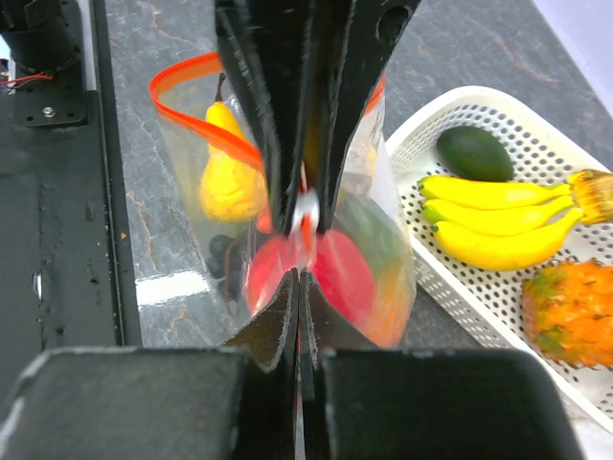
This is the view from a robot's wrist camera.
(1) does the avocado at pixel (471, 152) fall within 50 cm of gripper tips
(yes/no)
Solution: Yes
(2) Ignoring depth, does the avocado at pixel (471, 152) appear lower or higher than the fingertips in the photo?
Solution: Higher
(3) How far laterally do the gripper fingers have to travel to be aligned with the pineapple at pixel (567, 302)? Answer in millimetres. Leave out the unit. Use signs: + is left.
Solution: -239
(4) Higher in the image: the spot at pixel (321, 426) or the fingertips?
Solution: The fingertips
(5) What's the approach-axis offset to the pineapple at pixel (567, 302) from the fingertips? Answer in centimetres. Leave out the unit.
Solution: 8.5
